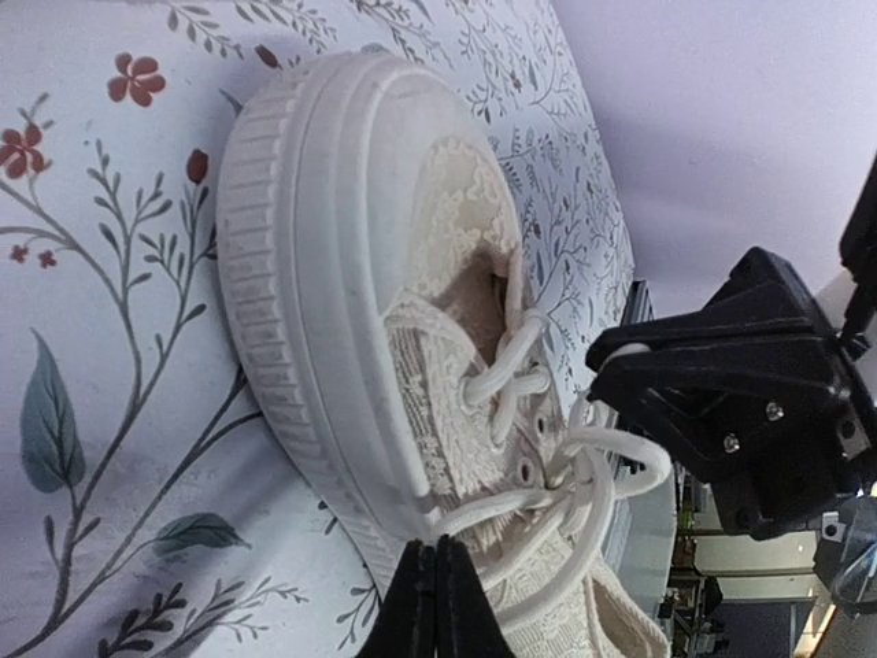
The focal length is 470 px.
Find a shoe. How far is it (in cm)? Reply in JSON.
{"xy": [385, 321], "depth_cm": 9.3}
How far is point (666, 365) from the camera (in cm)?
11.8
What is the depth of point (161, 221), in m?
0.097
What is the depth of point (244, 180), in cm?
9.5
